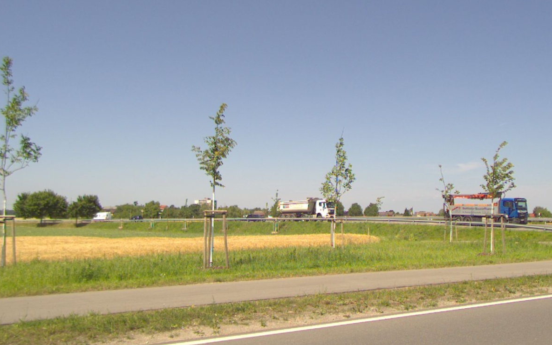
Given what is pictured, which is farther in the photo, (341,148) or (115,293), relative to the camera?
(341,148)

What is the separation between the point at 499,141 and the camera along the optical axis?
20117mm

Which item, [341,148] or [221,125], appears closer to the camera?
[221,125]

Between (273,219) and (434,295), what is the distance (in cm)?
6282

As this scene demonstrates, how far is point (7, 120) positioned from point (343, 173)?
51.5 ft

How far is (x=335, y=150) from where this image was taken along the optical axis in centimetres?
2445

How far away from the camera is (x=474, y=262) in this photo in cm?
1506

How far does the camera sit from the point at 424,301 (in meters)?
7.28

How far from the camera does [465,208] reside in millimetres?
51636

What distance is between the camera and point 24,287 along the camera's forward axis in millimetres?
9734

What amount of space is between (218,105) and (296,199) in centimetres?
5959

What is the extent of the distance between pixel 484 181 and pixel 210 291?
605 inches

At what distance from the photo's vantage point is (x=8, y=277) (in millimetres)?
10839

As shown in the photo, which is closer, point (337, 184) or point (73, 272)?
point (73, 272)

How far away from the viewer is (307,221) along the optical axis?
6592 centimetres

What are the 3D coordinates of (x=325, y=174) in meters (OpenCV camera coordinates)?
(2.78, 0.15, 25.27)

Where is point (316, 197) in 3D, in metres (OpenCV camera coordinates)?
(6.32, 3.62, 69.84)

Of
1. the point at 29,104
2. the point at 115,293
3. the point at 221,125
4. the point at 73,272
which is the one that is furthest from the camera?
the point at 29,104

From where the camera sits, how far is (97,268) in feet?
38.4

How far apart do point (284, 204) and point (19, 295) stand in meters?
66.7

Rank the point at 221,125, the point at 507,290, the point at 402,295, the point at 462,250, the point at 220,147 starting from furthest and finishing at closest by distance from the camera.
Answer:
the point at 462,250 > the point at 221,125 > the point at 220,147 > the point at 507,290 > the point at 402,295

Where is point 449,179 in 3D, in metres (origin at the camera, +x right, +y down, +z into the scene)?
(11.63, 0.48, 30.25)

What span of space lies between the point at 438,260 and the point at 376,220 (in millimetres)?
40654
